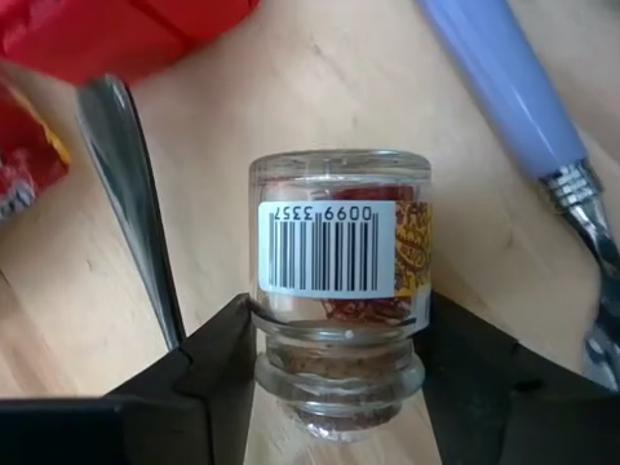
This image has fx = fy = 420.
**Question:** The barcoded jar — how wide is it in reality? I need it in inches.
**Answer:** 1.4

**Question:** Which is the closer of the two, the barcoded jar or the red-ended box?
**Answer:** barcoded jar

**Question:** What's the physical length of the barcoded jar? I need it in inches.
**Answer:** 2.3

